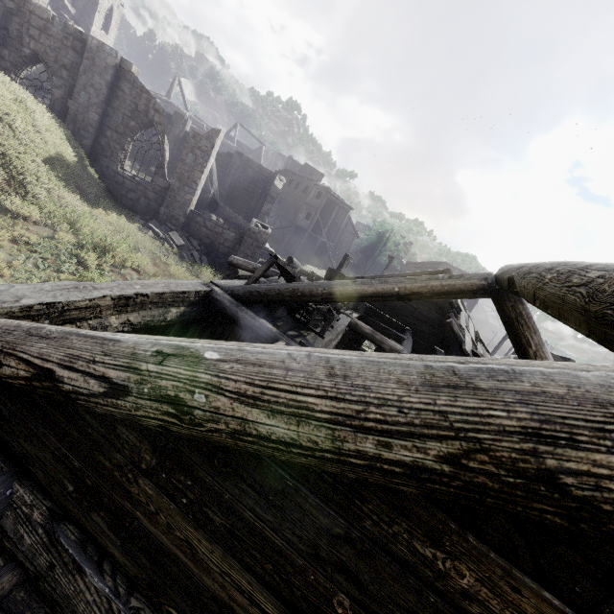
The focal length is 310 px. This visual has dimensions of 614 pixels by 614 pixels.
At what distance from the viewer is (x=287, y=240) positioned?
42.4 meters

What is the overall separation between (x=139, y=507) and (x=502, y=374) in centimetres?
184

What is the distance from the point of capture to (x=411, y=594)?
1.12 m

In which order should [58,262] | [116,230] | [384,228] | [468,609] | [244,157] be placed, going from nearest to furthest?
[468,609]
[58,262]
[116,230]
[244,157]
[384,228]

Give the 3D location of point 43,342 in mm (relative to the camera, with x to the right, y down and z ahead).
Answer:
(-1350, 184, 1574)

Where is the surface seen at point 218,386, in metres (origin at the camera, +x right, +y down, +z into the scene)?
(-0.31, 0.28, 1.08)

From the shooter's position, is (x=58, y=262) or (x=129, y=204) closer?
(x=58, y=262)

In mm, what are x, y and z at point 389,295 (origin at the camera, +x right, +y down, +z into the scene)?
(1447, -211, 5414)

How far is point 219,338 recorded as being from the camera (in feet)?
28.2

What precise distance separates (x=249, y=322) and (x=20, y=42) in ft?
62.8

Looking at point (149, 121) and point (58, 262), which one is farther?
point (149, 121)

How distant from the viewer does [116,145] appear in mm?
16078

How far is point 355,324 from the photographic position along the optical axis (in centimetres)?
1052

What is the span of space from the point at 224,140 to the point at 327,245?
806 inches

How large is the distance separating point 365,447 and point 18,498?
7.76 feet

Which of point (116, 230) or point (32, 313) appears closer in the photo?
point (32, 313)

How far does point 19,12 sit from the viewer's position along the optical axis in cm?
1381

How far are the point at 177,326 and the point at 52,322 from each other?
2.65 meters

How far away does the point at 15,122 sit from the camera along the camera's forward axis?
10789 millimetres

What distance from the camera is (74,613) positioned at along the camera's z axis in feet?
5.58

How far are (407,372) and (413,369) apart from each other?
2cm

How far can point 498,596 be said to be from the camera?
1006 millimetres

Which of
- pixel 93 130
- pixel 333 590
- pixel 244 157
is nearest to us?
pixel 333 590
